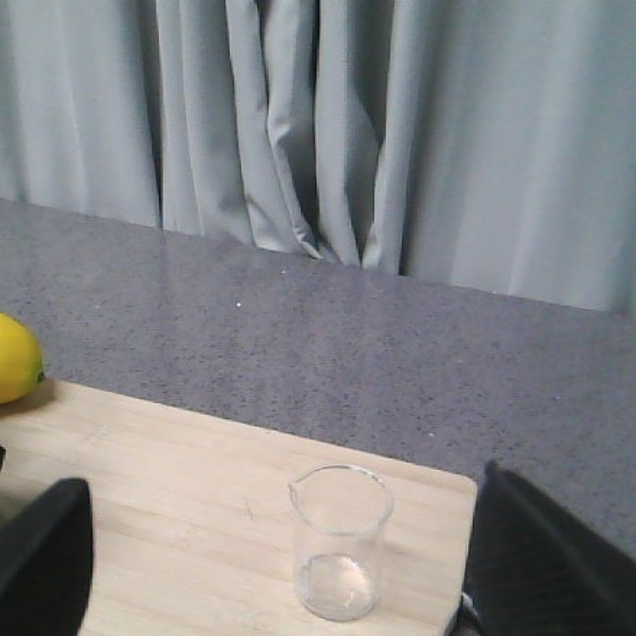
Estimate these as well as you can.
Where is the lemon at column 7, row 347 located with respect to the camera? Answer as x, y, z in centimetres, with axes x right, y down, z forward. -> [-18.5, 1.0, 45.9]
